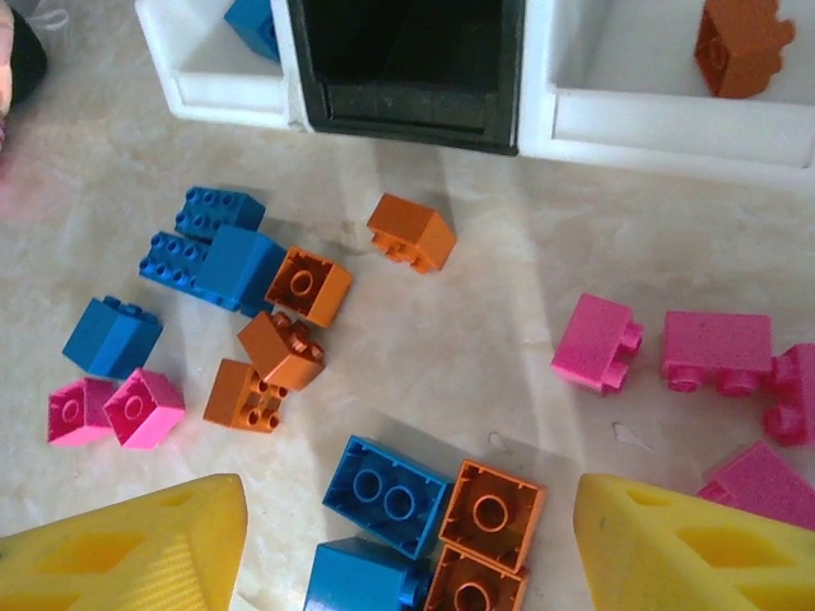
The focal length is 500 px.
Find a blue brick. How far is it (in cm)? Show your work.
Location: (383, 490)
Edges: (336, 471), (438, 523)
Apparent size = sqrt((438 - 336)**2 + (523 - 471)**2) = 114 px
Real size ~ 4.9 cm
Distance from the camera = focal length * real size / apparent size = 500 * 4.9 / 114 = 21.5 cm
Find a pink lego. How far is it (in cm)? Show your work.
Location: (604, 334)
Edges: (582, 384), (617, 304)
Apparent size = sqrt((617 - 582)**2 + (384 - 304)**2) = 87 px
Real size ~ 3.3 cm
Distance from the camera = focal length * real size / apparent size = 500 * 3.3 / 87 = 19.0 cm
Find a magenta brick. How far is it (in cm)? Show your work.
Location: (78, 420)
Edges: (80, 444), (82, 378)
Apparent size = sqrt((82 - 80)**2 + (444 - 378)**2) = 66 px
Real size ~ 4.0 cm
Distance from the camera = focal length * real size / apparent size = 500 * 4.0 / 66 = 30.3 cm
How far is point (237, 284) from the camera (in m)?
0.261
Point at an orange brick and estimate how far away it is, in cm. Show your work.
Location: (411, 232)
Edges: (371, 214), (449, 253)
Apparent size = sqrt((449 - 371)**2 + (253 - 214)**2) = 87 px
Real size ~ 4.2 cm
Distance from the camera = focal length * real size / apparent size = 500 * 4.2 / 87 = 24.1 cm
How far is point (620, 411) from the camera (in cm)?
20.3
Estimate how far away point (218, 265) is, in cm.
27.0
